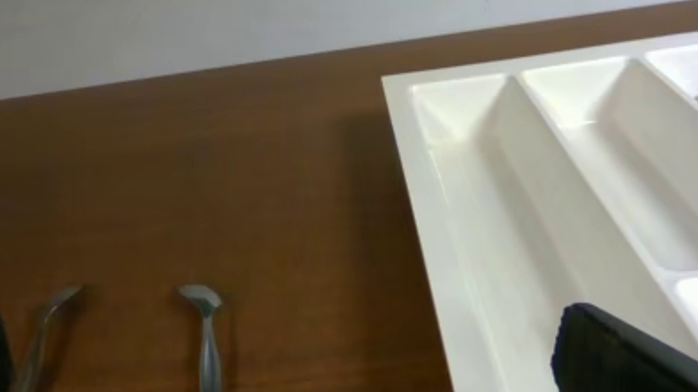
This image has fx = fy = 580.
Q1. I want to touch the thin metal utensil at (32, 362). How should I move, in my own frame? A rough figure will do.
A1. Left: 14 cm, then down: 18 cm, then forward: 16 cm

